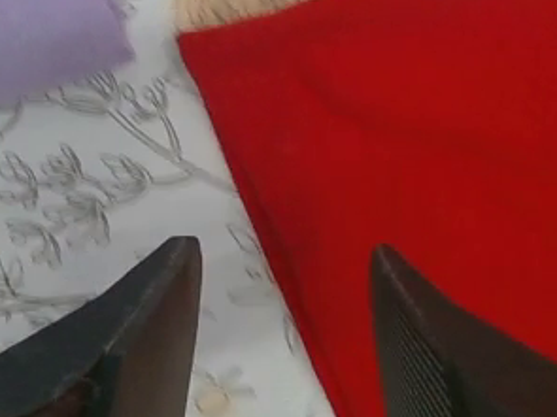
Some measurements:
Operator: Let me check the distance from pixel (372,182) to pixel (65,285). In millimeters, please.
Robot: 83 millimeters
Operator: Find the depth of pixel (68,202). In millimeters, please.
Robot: 188 millimeters
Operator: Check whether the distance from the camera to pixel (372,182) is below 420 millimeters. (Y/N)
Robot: Y
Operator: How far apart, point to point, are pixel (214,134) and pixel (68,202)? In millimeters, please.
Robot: 41 millimeters
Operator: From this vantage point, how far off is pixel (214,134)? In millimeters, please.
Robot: 183 millimeters
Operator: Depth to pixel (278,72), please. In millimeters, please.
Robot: 179 millimeters
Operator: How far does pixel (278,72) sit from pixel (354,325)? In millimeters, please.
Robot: 67 millimeters
